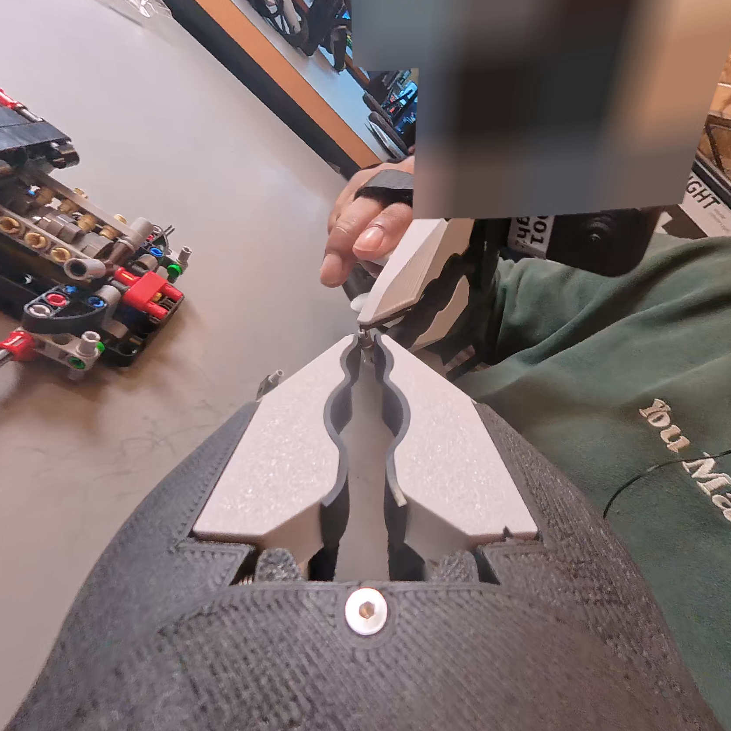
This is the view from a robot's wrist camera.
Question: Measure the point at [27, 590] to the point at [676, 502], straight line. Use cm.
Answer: 30.7

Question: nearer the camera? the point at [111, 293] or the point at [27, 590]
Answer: point at [27, 590]

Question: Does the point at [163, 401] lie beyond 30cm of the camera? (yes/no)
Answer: no

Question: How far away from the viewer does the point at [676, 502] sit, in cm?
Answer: 21.1

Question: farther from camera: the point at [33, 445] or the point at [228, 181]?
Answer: point at [228, 181]

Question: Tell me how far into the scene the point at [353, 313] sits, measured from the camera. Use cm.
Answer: 34.6

